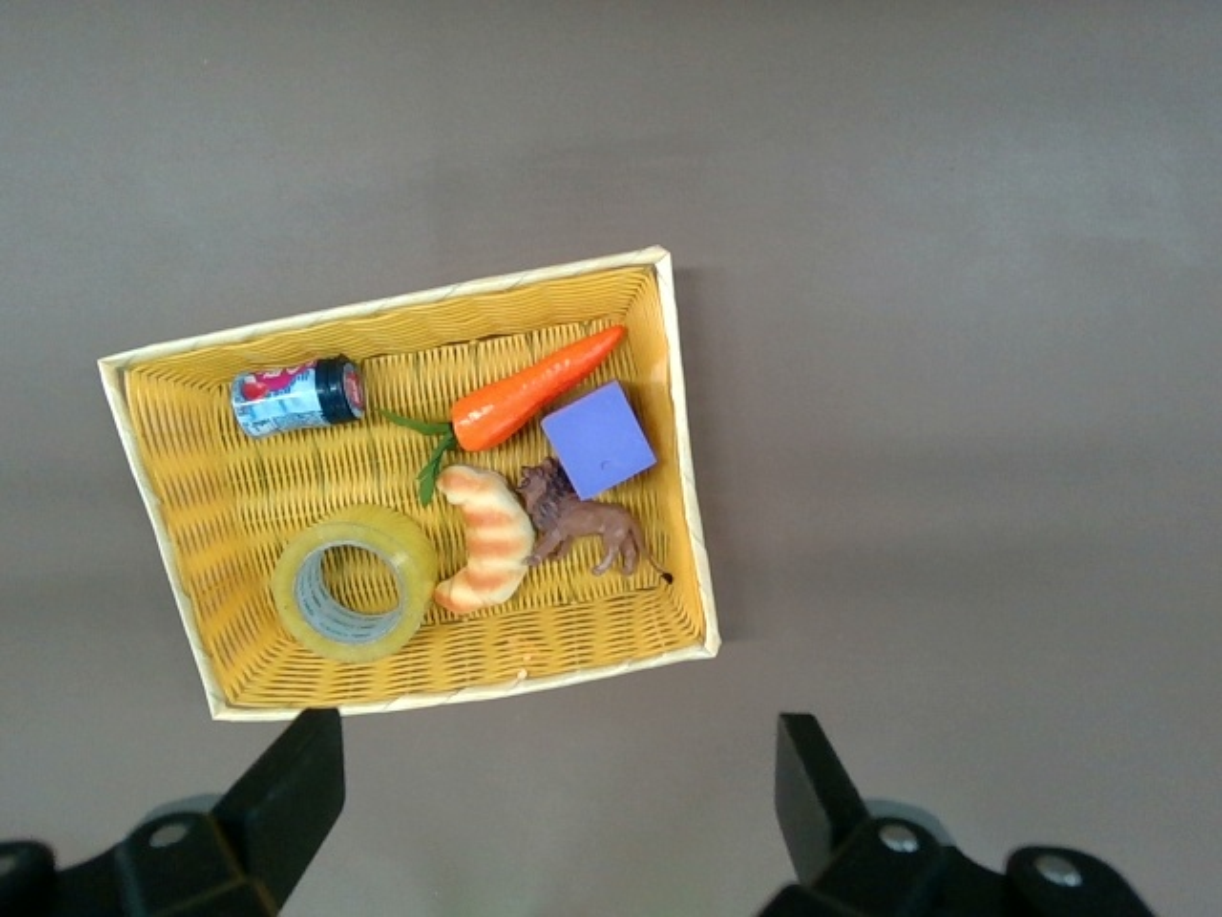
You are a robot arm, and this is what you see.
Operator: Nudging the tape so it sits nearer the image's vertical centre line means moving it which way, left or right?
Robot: right
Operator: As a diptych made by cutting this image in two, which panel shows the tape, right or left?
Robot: left
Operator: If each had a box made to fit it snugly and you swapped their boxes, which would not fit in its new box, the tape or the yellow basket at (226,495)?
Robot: the yellow basket
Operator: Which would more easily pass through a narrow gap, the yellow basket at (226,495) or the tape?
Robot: the tape
